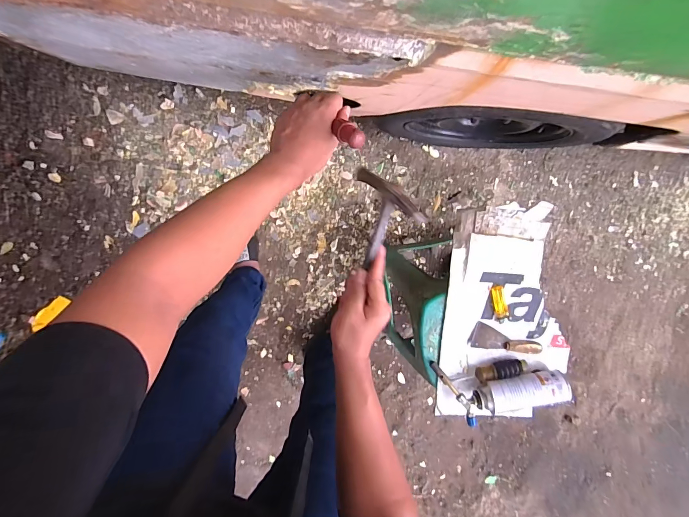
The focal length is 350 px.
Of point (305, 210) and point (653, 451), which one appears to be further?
point (653, 451)

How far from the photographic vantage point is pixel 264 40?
0.348 meters

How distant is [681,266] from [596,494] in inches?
35.92

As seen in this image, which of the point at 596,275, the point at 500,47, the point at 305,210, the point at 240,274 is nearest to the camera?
the point at 500,47

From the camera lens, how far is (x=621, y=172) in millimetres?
1151

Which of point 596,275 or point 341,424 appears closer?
point 341,424

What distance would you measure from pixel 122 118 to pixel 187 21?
86.3 centimetres

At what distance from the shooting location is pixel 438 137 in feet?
3.303

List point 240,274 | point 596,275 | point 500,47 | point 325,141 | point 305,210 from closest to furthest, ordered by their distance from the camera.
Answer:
1. point 500,47
2. point 325,141
3. point 240,274
4. point 305,210
5. point 596,275

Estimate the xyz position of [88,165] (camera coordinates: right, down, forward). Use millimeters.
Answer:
(-729, -268, 1028)

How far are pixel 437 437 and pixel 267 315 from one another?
77.0 centimetres

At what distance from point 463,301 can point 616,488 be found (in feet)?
4.212

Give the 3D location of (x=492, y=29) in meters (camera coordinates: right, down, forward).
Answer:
(0.122, -0.188, 0.279)

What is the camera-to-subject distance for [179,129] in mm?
1030

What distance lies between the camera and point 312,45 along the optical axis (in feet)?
1.138

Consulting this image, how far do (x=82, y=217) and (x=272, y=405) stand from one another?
809mm

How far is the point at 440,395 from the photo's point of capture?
2.518ft

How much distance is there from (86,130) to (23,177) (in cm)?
21.7

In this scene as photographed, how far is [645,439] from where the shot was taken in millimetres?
1315

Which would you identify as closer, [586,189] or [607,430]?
[586,189]

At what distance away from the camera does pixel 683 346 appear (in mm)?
1273

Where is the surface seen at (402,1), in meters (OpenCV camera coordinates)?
(0.044, -0.192, 0.256)

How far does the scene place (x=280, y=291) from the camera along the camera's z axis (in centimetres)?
112.6
